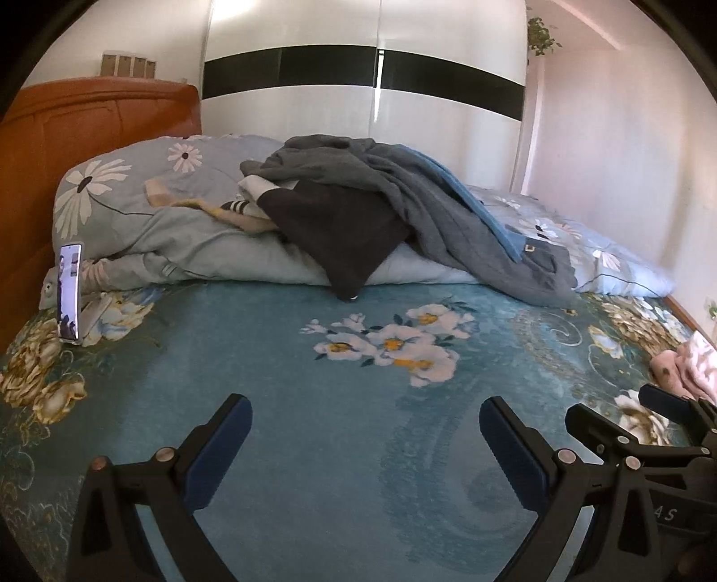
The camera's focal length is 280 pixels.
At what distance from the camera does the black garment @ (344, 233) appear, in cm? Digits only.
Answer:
37.3
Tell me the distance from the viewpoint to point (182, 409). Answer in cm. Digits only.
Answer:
23.1
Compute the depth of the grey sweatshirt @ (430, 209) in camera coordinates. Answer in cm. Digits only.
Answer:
40.3
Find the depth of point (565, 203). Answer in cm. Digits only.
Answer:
207.1
